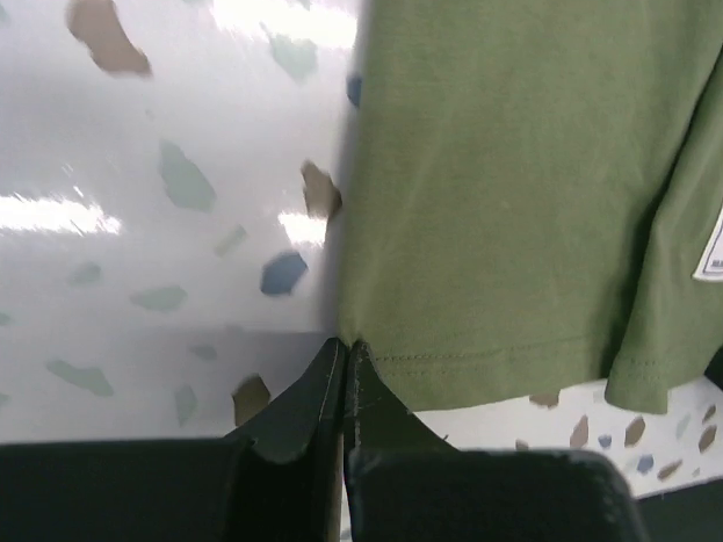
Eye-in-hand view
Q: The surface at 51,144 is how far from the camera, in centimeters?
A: That's 10.7 centimeters.
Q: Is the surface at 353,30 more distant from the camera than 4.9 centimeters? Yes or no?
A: Yes
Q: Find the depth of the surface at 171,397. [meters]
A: Somewhere near 0.138 meters.
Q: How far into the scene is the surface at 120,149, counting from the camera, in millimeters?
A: It's roughly 112 millimeters from the lens.
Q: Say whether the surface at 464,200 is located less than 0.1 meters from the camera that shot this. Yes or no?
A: No
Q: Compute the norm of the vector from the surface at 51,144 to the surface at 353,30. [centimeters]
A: Just about 7.9 centimeters.
